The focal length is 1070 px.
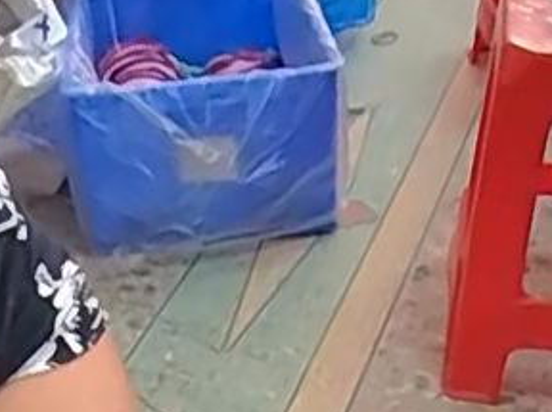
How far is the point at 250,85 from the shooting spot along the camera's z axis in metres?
1.564

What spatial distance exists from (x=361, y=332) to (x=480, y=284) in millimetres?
196

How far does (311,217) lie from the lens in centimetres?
169.1

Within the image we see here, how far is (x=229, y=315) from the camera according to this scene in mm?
1592

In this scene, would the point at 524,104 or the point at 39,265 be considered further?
the point at 524,104

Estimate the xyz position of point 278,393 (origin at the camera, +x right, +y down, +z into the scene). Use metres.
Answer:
(0.004, 0.252, 1.432)

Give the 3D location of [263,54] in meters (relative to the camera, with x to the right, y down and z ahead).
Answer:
(-0.024, -0.277, 1.976)

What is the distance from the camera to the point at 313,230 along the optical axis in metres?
1.712

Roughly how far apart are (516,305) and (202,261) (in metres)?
0.509

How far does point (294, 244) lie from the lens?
168.6 centimetres

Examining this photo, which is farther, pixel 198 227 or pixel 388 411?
pixel 198 227

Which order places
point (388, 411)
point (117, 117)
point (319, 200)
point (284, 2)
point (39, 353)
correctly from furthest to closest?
point (284, 2)
point (319, 200)
point (117, 117)
point (388, 411)
point (39, 353)

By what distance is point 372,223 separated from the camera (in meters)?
1.760

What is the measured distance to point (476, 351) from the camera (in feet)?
4.749

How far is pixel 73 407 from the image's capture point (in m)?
0.327

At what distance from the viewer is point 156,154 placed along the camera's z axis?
153.2cm

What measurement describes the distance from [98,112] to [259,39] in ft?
1.634

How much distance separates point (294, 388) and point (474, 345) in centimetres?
24.6

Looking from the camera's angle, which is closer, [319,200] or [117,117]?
[117,117]

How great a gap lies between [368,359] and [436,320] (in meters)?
0.131

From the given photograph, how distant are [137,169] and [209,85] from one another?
0.165 metres

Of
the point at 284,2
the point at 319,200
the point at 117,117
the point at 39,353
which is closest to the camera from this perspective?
the point at 39,353

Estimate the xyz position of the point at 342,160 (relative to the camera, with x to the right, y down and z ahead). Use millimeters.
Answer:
(104, -72, 1710)
